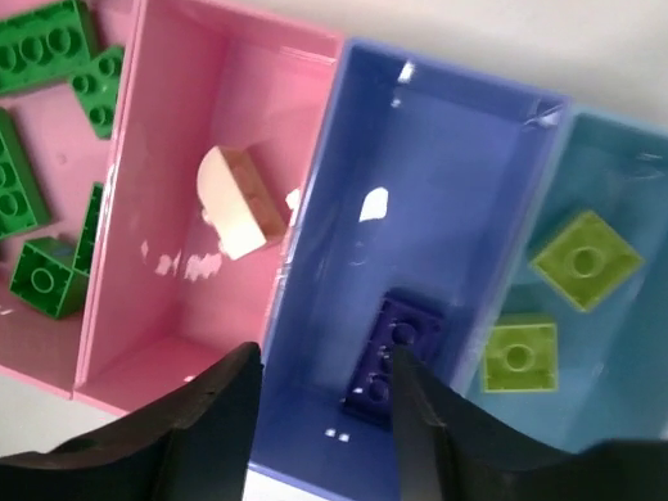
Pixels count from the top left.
The beige lego near (238, 207), when compared with the blue bin near (436, 149) in the photo, sits on the left.
Vertical direction in the photo, the beige lego near (238, 207) to the narrow pink bin near (224, 75): up.
Left/right direction to push the narrow pink bin near (224, 75) to the blue bin near (436, 149): right.
